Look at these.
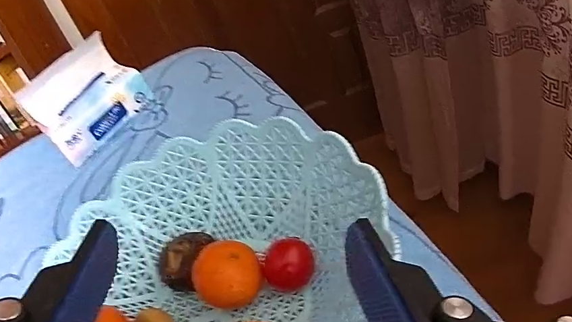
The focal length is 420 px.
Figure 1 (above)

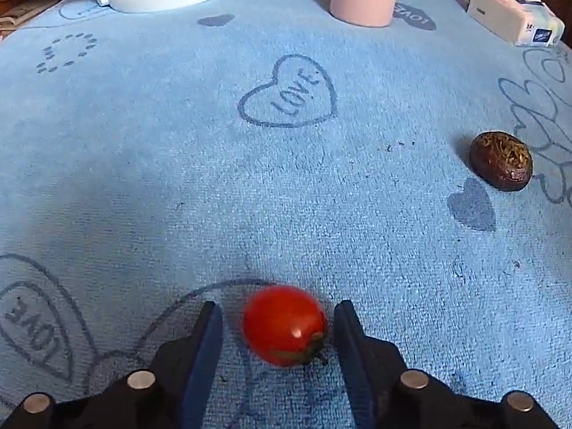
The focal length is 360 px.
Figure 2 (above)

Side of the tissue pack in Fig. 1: left.
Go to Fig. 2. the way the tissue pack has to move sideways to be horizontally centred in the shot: left.
